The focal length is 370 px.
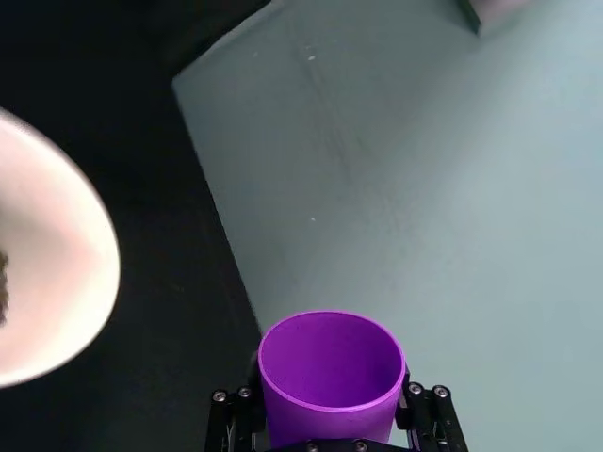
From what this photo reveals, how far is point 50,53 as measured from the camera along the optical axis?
344 millimetres

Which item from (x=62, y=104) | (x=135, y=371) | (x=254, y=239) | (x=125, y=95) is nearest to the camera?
(x=135, y=371)

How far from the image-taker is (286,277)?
0.772 m

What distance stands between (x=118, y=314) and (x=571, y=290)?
66.2cm

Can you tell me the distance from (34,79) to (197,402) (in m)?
0.314

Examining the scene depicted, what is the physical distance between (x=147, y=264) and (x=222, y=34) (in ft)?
2.171

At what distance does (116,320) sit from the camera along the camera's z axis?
0.950 feet

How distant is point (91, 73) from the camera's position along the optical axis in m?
0.384

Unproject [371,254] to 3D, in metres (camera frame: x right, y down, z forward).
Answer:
(0.136, 0.054, 0.714)

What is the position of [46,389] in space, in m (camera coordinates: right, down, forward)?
(-0.158, 0.101, 0.228)

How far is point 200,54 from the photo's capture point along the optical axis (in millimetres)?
842

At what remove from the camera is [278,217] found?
0.787 m

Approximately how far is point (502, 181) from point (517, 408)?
38.4 cm

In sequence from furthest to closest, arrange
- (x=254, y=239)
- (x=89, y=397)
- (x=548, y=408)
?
1. (x=254, y=239)
2. (x=548, y=408)
3. (x=89, y=397)

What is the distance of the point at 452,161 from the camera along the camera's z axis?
0.678 meters

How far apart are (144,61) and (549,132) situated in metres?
0.650

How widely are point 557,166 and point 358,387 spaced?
2.095 ft

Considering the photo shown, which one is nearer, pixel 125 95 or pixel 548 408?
pixel 125 95

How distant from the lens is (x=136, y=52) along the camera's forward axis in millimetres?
483

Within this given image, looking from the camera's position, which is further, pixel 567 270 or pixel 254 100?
pixel 254 100

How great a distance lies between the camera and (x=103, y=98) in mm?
384

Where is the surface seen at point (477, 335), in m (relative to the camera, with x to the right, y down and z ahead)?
(0.306, 0.190, 0.641)

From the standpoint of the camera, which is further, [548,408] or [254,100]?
[254,100]
